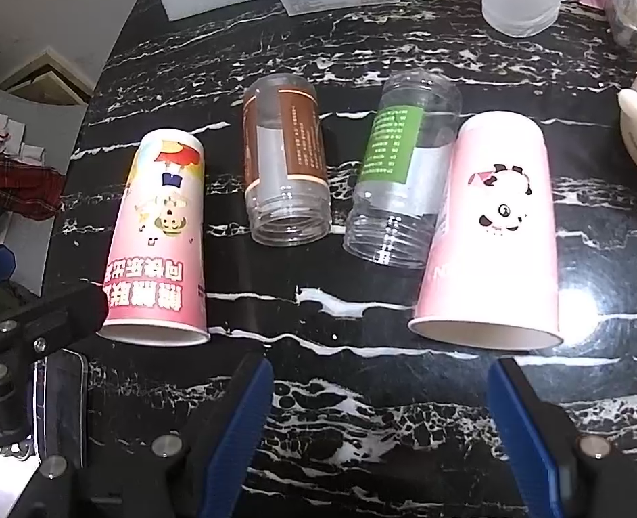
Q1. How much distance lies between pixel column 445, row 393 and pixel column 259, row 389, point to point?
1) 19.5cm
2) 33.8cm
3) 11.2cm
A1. 1

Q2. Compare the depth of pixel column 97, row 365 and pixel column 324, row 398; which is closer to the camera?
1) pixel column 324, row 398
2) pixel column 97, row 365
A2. 1

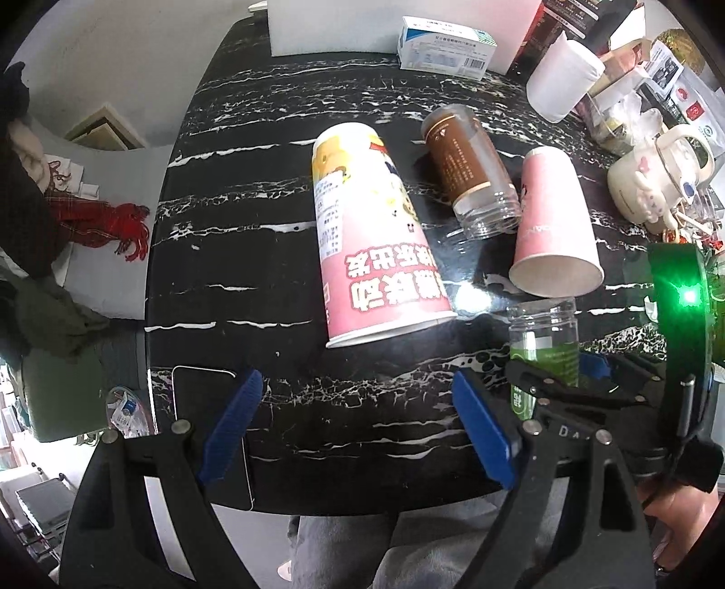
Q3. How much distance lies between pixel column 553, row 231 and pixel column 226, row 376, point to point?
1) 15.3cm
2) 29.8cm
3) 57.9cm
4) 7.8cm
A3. 2

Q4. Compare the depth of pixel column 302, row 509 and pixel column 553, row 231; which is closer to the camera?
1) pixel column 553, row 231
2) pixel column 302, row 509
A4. 1

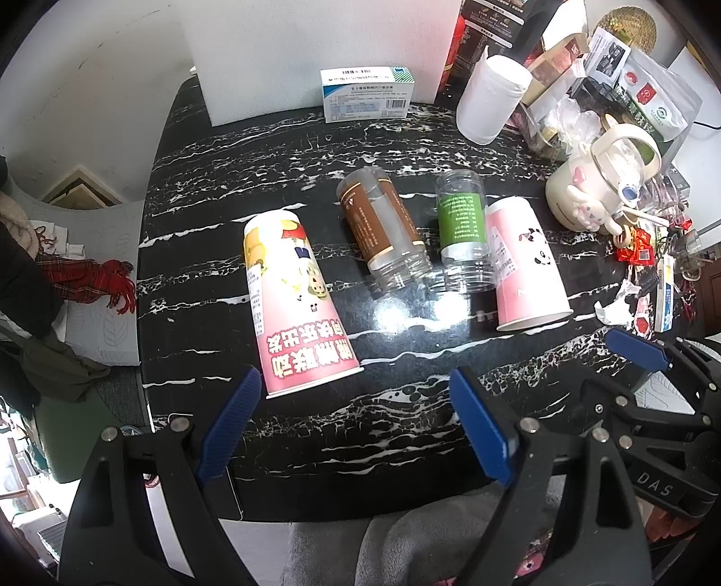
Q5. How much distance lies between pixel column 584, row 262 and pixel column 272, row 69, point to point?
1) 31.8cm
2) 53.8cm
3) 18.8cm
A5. 2

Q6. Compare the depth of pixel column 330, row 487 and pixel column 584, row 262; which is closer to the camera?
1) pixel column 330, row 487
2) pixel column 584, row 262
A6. 1

